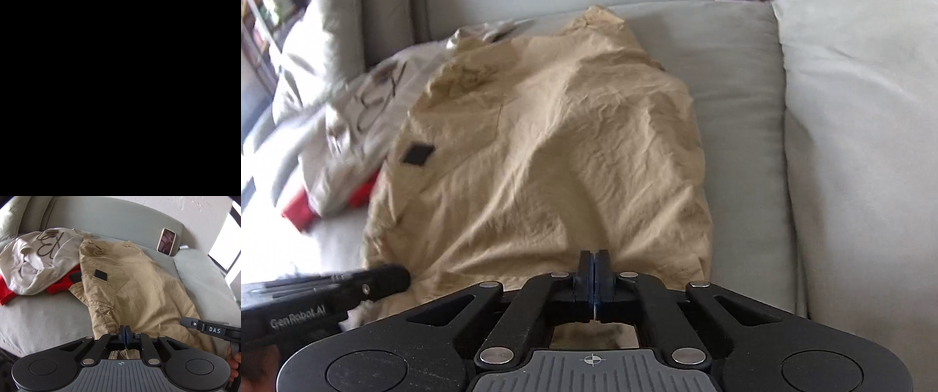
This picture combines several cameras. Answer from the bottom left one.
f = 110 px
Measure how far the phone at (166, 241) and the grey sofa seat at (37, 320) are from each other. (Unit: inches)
I get 28.7 in.
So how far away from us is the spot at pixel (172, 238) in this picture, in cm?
Depth: 58.2 cm.
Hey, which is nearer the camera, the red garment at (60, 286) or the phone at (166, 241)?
The red garment is closer to the camera.
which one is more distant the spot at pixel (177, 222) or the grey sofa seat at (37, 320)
The spot at pixel (177, 222) sits farther back.
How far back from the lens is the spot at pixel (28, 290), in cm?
I'd say 17.8 cm.
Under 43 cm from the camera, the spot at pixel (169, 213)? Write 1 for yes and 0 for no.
0
